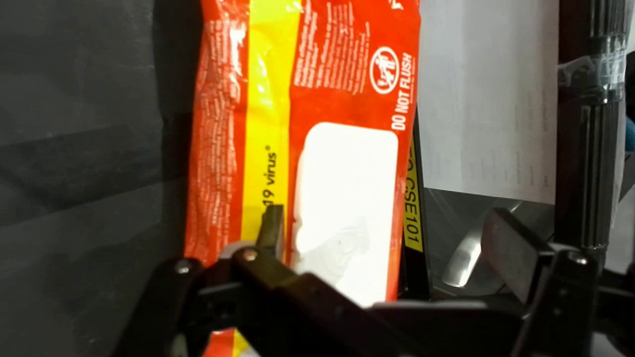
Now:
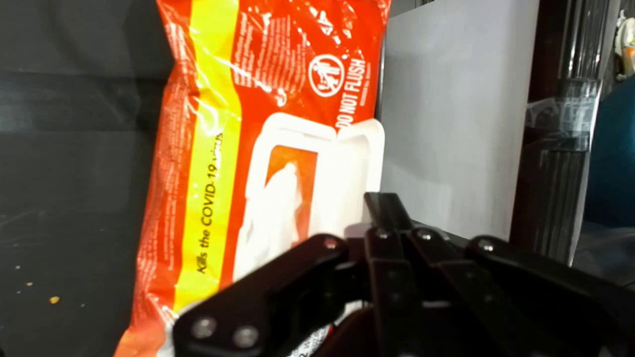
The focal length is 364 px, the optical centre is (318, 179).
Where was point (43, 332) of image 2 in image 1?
out of view
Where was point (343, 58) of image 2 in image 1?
[398, 52]
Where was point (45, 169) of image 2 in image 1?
[102, 245]
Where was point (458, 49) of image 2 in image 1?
[453, 16]
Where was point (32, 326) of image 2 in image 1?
out of view
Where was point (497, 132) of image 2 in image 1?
[511, 93]
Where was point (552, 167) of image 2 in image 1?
[594, 120]
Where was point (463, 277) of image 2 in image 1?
on the gripper
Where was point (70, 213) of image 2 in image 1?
[139, 285]
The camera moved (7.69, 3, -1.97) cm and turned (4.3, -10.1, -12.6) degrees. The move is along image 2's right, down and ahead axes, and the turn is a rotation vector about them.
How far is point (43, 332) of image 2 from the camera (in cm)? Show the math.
Same point in image 1: out of view, so can't triangulate
Depth by eye ≈ 21.6 cm
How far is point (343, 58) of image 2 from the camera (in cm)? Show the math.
Same point in image 1: (398, 52)
Lens distortion: small
With the camera's turn undone = (398, 52) rotated by (-4.3, 10.1, 12.6) degrees = (490, 103)
Disparity in x = 490 − 343 = 147 px
Pixels from centre = 490 − 318 = 172 px
Depth = (focal length × move right − pixels from centre × move ahead) / disparity = (364 × 7.69 − 172 × (-1.97)) / 147 = (2799.16 − (-338.84)) / 147 = 3138 / 147 = 21.3 cm
